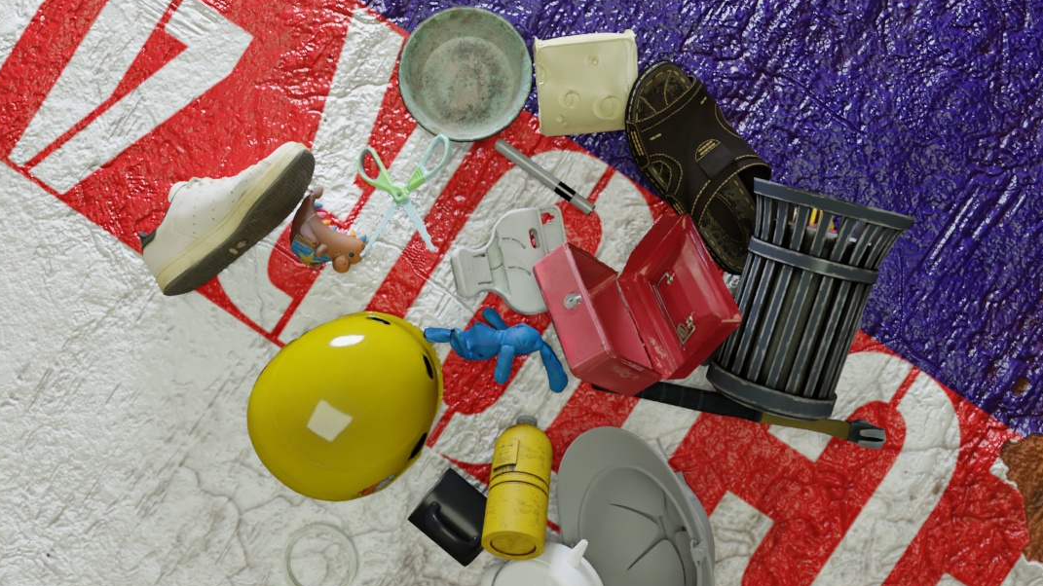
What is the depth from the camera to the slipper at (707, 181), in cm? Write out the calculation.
Edges: (633, 84), (753, 233)
Physical size parallel to the image plane ≈ 21.4 cm
Apparent size = sqrt((753 - 633)^2 + (233 - 84)^2) = 191 px
Focal length ≈ 890 px
Depth = focal length * physical size / apparent size = 890 * 21.4 / 191 = 99.7 cm
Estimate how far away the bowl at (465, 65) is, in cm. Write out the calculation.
Edges: (465, 6), (465, 142)
Physical size parallel to the image plane ≈ 16.0 cm
Apparent size = 142 - 6 = 136 px
Depth = focal length * physical size / apparent size = 890 * 16.0 / 136 = 104.7 cm
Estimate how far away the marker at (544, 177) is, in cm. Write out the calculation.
Edges: (496, 142), (592, 212)
Physical size parallel to the image plane ≈ 14.2 cm
Apparent size = sqrt((592 - 496)^2 + (212 - 142)^2) = 119 px
Depth = focal length * physical size / apparent size = 890 * 14.2 / 119 = 106.2 cm
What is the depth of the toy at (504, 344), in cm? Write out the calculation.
Edges: (424, 329), (567, 383)
Physical size parallel to the image plane ≈ 17.6 cm
Apparent size = sqrt((567 - 424)^2 + (383 - 329)^2) = 153 px
Depth = focal length * physical size / apparent size = 890 * 17.6 / 153 = 102.4 cm
